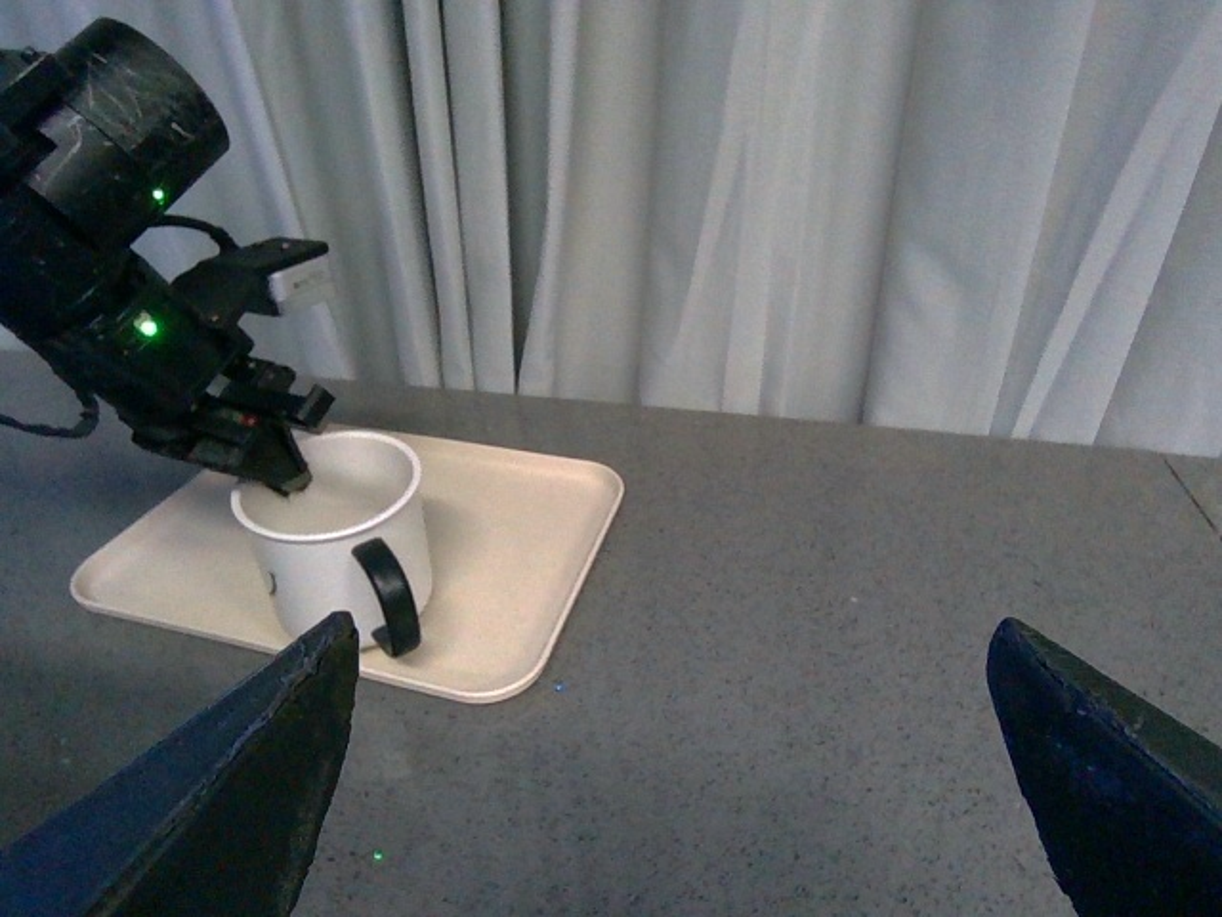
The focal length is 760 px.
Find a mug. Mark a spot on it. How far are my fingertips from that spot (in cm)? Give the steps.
Where the fingertips would meet: pixel (671, 638), depth ≈ 10.0 cm
Mug: pixel (340, 545), depth ≈ 36.6 cm
Forward = object depth - fingertip depth = 36.6 - 10.0 = 26.6 cm
Right of the fingertips ≈ -13.8 cm
Down from the fingertips ≈ 1.5 cm
Distance = √(forward² + right² + down²) = √(26.6² + (-13.8)² + 1.5²) = 30.0 cm
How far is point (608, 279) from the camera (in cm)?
62.1
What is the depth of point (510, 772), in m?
0.354
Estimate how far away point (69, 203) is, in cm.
28.3
